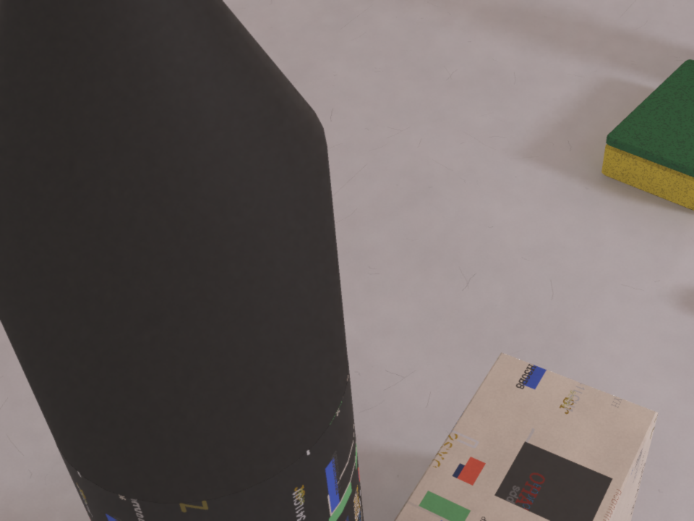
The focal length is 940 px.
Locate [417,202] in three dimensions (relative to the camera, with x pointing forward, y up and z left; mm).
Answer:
(572, 35, -43)

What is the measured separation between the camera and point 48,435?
45.9cm

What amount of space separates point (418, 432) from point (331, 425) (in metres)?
0.193

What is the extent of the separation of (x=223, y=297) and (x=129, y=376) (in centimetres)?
3.0

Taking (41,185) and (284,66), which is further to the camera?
(284,66)

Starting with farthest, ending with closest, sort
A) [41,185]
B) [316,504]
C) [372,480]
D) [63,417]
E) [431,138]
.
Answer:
[431,138] → [372,480] → [316,504] → [63,417] → [41,185]

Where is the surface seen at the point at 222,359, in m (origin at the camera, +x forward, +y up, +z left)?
(0.212, -0.022, 0.028)

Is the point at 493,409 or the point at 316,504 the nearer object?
the point at 316,504

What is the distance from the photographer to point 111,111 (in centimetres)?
18.3

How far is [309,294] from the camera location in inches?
8.80

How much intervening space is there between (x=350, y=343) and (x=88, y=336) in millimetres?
295

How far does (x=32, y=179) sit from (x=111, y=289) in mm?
27

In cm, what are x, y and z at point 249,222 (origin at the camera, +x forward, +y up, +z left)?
(19.7, 0.8, 2.0)

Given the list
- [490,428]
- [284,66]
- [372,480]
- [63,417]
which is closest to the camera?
[63,417]

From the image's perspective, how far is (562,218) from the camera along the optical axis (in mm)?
552

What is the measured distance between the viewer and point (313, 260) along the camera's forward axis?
0.220 meters

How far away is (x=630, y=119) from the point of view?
571 mm

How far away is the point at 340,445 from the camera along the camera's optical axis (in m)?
0.272

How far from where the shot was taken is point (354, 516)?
1.000 feet

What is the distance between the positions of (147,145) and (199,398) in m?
0.064

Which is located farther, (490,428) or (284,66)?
(284,66)

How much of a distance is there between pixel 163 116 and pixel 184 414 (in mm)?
73

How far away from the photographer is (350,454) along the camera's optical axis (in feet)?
0.942
